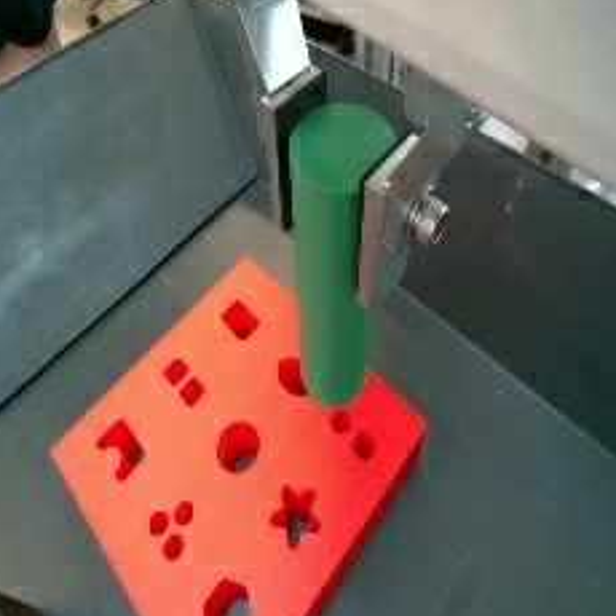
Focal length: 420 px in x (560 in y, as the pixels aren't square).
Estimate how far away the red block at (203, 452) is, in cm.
33.0
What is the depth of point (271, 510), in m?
0.322
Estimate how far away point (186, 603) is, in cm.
29.4
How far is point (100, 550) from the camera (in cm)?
36.4
